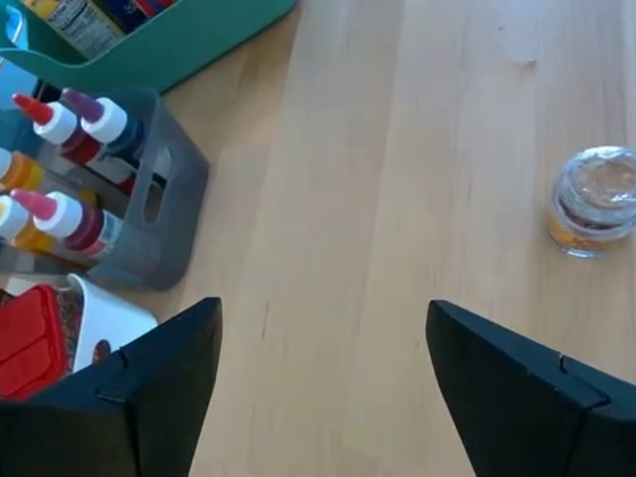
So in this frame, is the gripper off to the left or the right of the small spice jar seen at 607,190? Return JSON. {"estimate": "left"}
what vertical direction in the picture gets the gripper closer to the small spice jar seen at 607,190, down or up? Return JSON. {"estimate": "up"}
